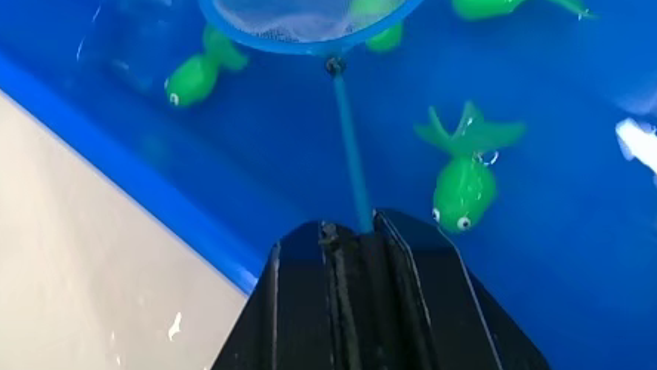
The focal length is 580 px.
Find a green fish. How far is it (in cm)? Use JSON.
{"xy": [463, 194], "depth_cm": 16.7}
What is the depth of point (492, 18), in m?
0.179
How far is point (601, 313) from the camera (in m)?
0.160
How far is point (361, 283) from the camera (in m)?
0.073
